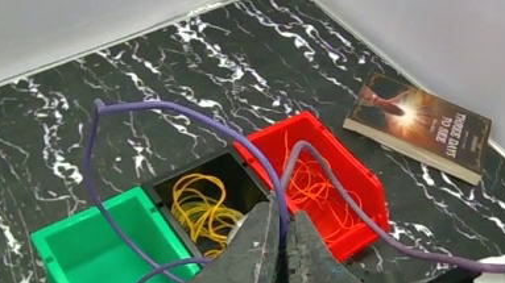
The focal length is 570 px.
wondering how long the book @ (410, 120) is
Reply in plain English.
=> 204 millimeters or so.
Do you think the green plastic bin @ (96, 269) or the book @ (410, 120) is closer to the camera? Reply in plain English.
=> That's the green plastic bin.
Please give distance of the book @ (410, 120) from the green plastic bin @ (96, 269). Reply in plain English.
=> Somewhere around 494 millimeters.
